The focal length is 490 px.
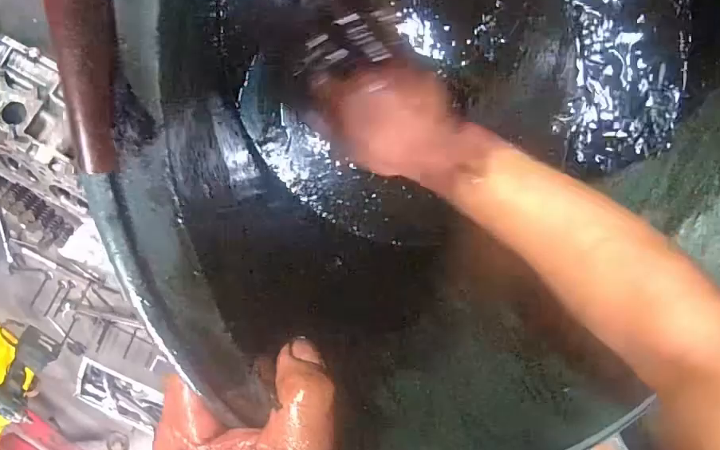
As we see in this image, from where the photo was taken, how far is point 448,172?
0.33 meters

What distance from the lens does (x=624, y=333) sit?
27.1cm

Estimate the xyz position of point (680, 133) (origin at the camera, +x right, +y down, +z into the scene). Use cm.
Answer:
(35.8, -10.7, 45.6)

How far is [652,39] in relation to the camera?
418 millimetres

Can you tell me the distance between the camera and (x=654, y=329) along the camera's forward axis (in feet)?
0.83

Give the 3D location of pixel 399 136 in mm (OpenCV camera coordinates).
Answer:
(28, -60, 333)

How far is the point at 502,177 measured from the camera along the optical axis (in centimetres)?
32.0

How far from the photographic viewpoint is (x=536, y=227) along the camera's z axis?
30.9 cm

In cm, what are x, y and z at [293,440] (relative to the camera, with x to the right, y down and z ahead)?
(-2.4, 8.1, 17.1)

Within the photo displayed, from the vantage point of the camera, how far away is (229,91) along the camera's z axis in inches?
13.83

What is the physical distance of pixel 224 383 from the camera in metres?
0.17

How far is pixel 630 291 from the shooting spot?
0.28 metres
